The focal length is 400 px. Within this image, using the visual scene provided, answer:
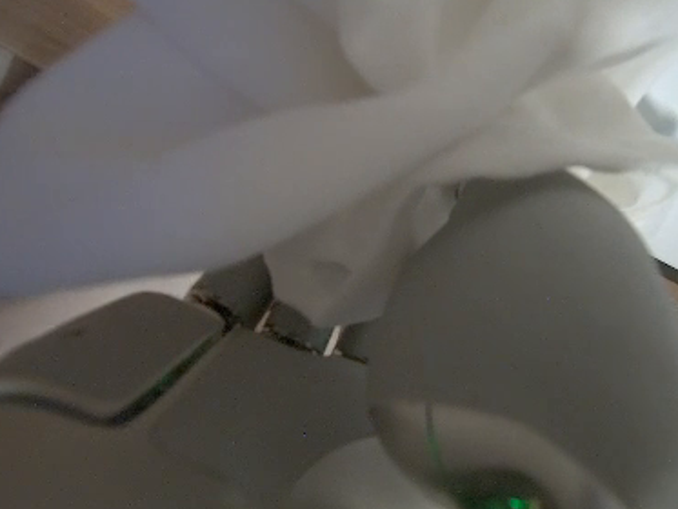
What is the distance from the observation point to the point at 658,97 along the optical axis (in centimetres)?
10.8

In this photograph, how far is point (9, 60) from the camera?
1.264ft

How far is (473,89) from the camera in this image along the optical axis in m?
0.071

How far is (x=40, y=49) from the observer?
0.340 metres

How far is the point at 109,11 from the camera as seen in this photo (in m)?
0.236

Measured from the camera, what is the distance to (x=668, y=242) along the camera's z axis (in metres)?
0.166
